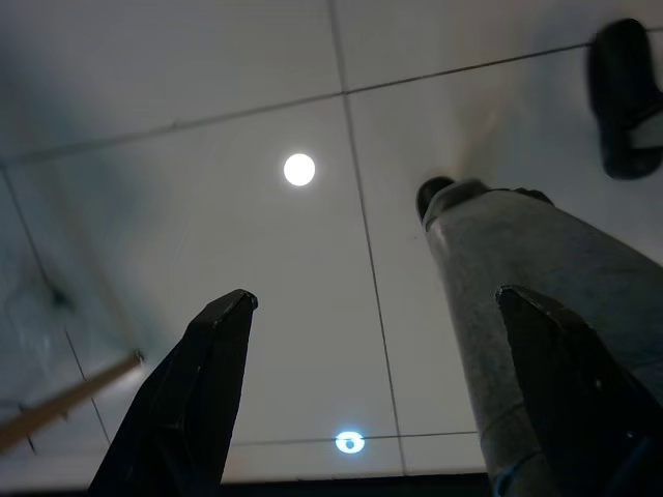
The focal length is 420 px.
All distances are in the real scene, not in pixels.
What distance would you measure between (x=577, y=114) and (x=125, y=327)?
79.3cm

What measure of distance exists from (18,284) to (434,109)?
2.515ft

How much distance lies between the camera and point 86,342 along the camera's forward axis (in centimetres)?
75.9

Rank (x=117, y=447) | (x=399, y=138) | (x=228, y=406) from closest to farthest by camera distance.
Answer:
(x=117, y=447)
(x=228, y=406)
(x=399, y=138)

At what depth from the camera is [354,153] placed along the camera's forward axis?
60.6 centimetres

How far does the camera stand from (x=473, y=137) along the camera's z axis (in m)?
0.585

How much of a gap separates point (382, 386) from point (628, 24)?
608 millimetres

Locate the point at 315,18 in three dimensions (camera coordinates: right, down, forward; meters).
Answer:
(-0.026, -0.305, 0.559)

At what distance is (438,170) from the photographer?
0.601 meters

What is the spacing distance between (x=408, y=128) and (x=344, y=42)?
0.143 meters

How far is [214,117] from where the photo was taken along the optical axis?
614 millimetres

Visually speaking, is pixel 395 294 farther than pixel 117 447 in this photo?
Yes

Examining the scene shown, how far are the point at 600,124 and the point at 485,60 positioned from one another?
176mm

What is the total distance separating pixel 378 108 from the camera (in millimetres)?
585

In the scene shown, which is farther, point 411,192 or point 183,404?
point 411,192

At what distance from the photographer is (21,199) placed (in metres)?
0.740

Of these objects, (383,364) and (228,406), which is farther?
(383,364)

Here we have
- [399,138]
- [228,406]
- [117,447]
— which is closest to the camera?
[117,447]

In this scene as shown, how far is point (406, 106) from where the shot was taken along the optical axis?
1.909 ft

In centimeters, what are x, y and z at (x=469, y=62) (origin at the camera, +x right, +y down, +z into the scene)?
(17.8, -24.4, 55.5)

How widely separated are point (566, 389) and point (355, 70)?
21.91 inches

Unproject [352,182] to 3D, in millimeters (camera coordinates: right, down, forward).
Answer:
(26, -95, 618)

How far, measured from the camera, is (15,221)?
0.740 meters
